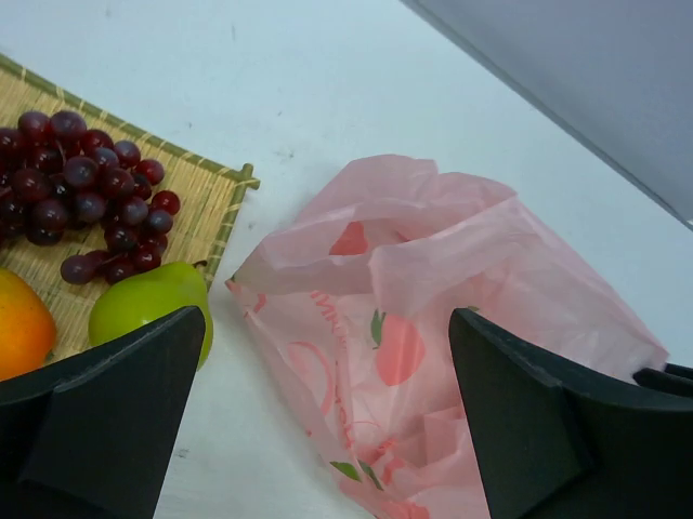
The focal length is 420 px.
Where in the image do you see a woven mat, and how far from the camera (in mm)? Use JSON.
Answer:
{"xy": [211, 189], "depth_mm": 354}

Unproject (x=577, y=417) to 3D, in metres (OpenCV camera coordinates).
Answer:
(0.039, 0.025, 0.069)

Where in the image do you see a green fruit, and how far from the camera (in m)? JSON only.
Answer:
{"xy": [146, 308], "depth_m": 0.257}

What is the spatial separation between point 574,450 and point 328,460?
0.273 metres

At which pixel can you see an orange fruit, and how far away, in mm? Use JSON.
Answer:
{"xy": [20, 324], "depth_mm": 235}

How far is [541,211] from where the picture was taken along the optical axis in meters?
0.599

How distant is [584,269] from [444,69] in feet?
1.177

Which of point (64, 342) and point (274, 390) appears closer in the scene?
point (64, 342)

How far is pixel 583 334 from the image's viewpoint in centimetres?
34.6

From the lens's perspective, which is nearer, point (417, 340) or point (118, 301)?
point (118, 301)

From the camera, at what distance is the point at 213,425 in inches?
12.88

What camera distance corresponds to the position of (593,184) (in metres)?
0.686

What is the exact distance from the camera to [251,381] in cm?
35.0

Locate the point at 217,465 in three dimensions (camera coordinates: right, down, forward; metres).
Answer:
(-0.095, 0.153, 0.322)

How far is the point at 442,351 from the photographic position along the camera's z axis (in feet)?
1.480

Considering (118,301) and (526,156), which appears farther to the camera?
(526,156)

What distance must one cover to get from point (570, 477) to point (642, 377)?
0.326 metres

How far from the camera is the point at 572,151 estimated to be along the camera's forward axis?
67.4 centimetres

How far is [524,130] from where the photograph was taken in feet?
2.041

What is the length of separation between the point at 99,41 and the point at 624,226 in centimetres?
77.3
